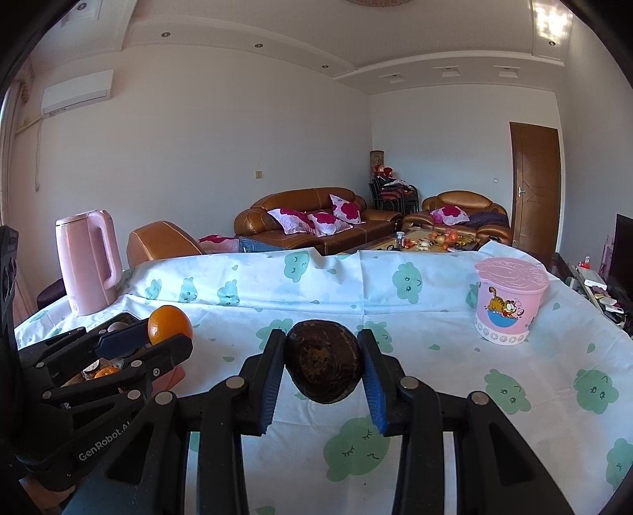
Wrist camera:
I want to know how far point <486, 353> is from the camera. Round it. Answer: Maybe 22 centimeters.
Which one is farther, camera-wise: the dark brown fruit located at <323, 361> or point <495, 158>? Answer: Farther: point <495, 158>
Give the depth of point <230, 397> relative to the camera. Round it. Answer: About 7 centimeters.
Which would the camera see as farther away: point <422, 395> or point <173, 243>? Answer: Point <173, 243>, it's more distant.
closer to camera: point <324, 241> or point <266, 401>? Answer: Point <266, 401> is in front.
